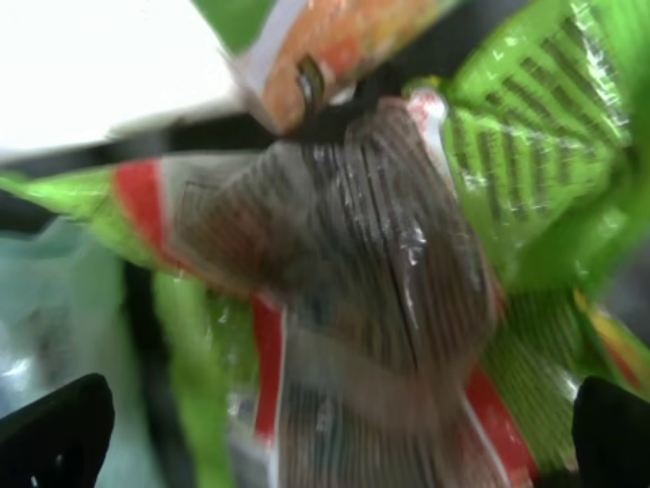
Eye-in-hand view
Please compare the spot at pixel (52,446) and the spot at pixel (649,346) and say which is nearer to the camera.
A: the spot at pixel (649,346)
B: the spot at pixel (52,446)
B: the spot at pixel (52,446)
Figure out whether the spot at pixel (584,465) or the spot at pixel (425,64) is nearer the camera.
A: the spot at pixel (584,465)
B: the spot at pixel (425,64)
A: the spot at pixel (584,465)
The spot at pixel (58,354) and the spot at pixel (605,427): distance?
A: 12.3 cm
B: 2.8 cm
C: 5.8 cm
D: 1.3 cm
A: 12.3 cm
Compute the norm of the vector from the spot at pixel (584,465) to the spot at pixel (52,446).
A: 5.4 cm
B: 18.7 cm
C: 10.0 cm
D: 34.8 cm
C: 10.0 cm
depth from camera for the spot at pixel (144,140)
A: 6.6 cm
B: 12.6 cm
B: 12.6 cm
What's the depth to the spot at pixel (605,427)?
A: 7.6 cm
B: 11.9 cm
A: 7.6 cm
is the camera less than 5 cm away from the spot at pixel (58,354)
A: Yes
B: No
B: No
